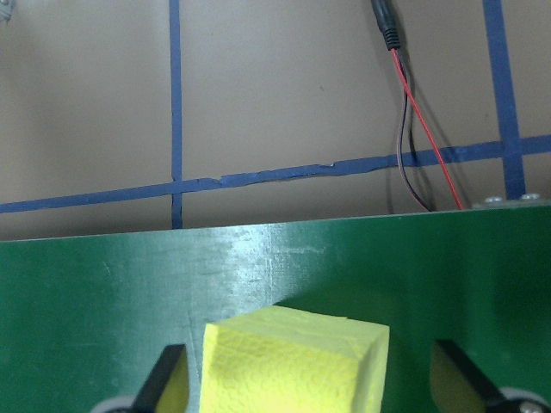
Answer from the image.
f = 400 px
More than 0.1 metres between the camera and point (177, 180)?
yes
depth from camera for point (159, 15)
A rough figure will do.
The depth is 35 centimetres.
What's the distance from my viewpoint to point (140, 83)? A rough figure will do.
Somewhere near 35 centimetres.
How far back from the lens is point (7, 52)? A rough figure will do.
About 44 centimetres.
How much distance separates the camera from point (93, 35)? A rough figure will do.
Roughly 38 centimetres from the viewpoint.
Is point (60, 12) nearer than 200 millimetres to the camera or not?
no
